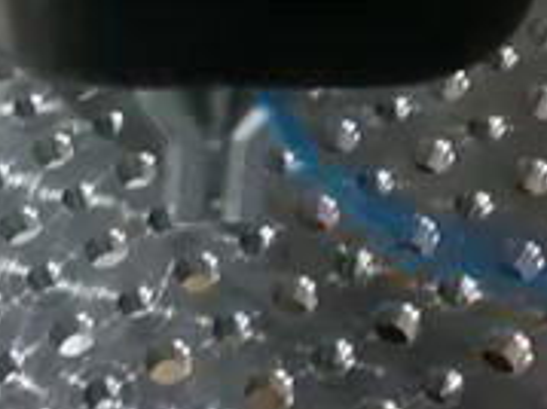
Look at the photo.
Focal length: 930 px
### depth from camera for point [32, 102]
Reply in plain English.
Approximately 21.1 cm.

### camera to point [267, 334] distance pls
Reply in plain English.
Estimated at 18.4 cm.

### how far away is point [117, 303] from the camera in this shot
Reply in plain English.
Approximately 18.6 cm.

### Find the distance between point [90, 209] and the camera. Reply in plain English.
I'd say 19.7 cm.

